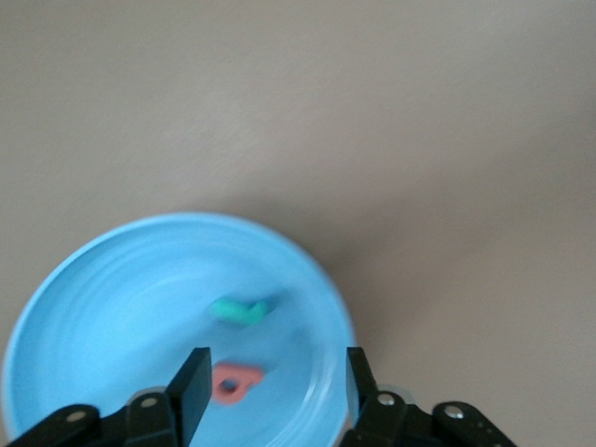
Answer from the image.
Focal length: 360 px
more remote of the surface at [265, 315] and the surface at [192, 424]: The surface at [265, 315]
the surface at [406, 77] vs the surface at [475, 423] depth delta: 14.7 centimeters
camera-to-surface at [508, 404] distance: 27.8 centimeters
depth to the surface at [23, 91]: 20.7 centimeters
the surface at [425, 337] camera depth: 26.2 centimeters
